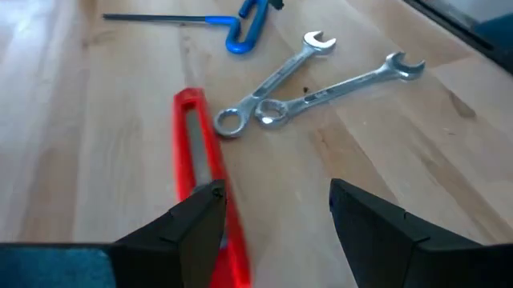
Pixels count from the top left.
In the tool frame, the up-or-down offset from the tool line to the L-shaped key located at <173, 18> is 9 cm up.
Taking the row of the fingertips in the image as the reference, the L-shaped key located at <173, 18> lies above it.
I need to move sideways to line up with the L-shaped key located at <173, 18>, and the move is 10 cm to the left.
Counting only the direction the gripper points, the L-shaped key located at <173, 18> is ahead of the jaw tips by 21 cm.
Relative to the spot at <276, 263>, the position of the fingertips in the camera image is higher.
